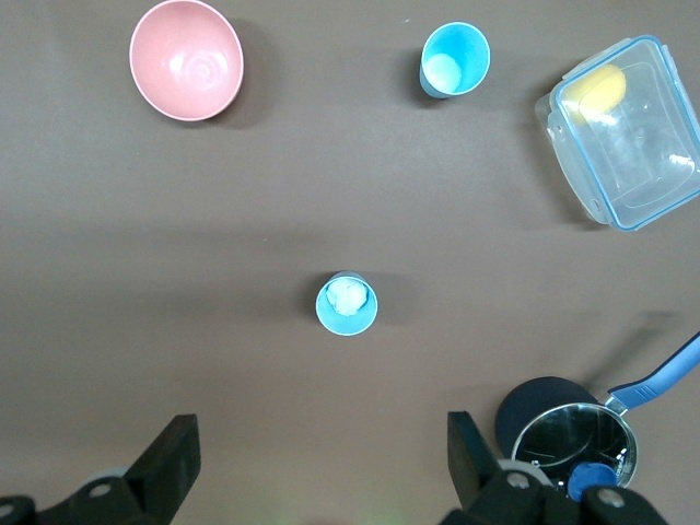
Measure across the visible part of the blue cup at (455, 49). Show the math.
True span: about 8.9 cm
Opposite edges: (455, 22), (455, 95)
Apparent span = 95 - 22 = 73 px
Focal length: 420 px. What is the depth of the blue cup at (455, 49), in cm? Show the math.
Depth = focal length * true span / apparent span = 420 * 8.9 / 73 = 51.2 cm
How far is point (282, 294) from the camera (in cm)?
60.9
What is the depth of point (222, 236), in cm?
59.2
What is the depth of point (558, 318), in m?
0.618
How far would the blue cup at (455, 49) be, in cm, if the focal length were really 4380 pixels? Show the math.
Depth = focal length * true span / apparent span = 4380 * 8.9 / 73 = 534.0 cm
